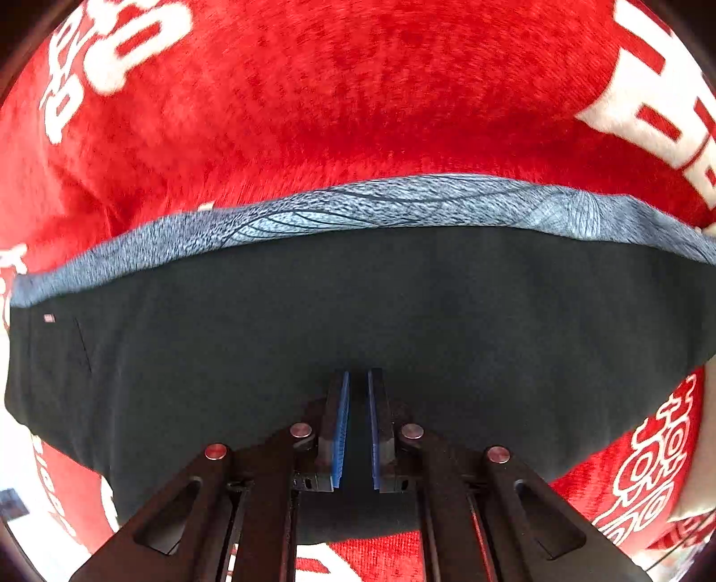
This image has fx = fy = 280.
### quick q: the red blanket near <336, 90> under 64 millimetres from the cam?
No

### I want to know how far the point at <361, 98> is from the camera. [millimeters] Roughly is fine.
Approx. 120 millimetres

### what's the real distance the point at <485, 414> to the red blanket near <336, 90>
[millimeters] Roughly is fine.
Approx. 178 millimetres

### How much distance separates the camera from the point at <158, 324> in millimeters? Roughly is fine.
Approx. 134 millimetres

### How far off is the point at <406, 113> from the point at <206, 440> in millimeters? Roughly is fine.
Approx. 209 millimetres

